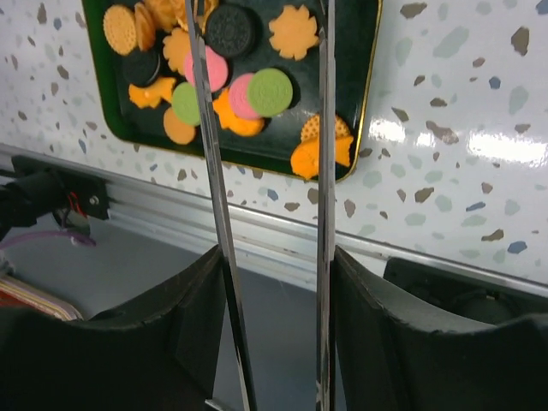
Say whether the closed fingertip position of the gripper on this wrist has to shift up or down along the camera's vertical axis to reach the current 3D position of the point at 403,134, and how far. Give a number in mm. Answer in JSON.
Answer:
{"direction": "up", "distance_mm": 87}

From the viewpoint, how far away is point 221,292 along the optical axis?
0.124 m

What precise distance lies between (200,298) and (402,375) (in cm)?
5.5

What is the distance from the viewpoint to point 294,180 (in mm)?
370

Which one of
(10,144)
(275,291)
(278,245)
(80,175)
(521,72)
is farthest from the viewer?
(10,144)

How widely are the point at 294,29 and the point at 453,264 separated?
270 mm

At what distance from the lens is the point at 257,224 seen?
1.366 ft

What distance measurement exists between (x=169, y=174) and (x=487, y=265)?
0.380 metres

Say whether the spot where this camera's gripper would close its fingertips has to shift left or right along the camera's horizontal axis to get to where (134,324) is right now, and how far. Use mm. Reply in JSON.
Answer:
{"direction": "left", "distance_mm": 24}

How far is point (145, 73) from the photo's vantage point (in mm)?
351

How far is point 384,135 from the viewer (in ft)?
1.025

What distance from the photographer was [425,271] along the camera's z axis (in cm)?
34.4

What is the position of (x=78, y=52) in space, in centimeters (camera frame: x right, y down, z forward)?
(-25.3, -19.8, 41.6)

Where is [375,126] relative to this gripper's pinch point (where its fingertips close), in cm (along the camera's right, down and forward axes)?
(8.9, -9.6, 16.3)

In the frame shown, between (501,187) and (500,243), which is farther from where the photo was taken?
(500,243)

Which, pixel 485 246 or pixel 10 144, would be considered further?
pixel 10 144

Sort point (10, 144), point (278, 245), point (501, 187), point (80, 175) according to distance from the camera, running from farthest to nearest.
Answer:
point (10, 144) → point (80, 175) → point (278, 245) → point (501, 187)

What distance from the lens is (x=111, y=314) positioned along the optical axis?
71mm

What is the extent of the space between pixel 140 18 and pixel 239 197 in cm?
20.8

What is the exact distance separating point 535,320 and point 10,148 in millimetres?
722

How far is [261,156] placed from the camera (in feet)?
1.209

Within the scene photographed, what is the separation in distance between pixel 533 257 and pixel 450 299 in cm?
8.3

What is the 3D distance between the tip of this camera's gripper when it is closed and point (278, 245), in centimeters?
26.7

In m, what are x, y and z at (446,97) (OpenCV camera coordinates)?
(0.139, -0.095, 0.279)

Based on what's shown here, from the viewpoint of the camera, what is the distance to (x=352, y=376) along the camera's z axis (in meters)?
0.099

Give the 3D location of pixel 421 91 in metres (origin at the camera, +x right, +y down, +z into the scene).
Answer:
(0.120, -0.102, 0.285)
